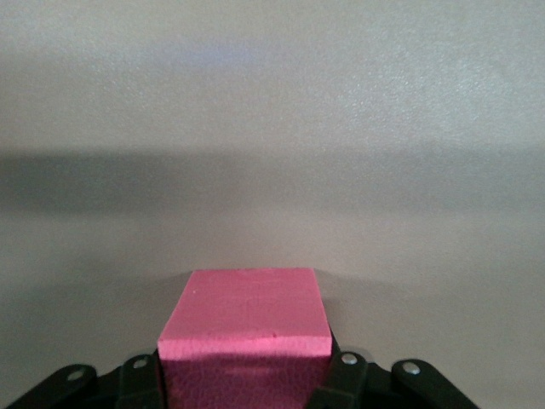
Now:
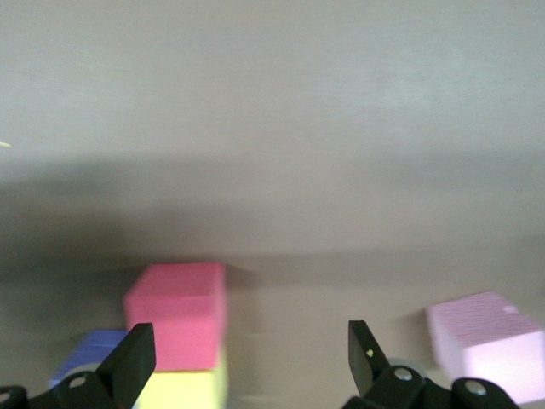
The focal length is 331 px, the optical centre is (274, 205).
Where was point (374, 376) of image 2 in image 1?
on the gripper
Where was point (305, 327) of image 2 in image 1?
hidden
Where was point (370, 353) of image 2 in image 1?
on the gripper
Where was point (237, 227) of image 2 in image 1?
[343, 229]
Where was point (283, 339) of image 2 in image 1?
out of view
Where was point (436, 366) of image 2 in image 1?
out of view
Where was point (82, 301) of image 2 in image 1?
[78, 344]
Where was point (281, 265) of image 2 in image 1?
[411, 293]
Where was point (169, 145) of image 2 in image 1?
[237, 81]
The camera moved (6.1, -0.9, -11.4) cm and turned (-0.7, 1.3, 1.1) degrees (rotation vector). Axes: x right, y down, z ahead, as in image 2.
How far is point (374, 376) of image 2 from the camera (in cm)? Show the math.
Same point in image 1: it moves with the camera, so can't triangulate
Estimated depth ≈ 11.4 cm
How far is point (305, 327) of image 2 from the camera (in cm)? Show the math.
Same point in image 1: hidden, so can't triangulate
Estimated depth ≈ 30.0 cm
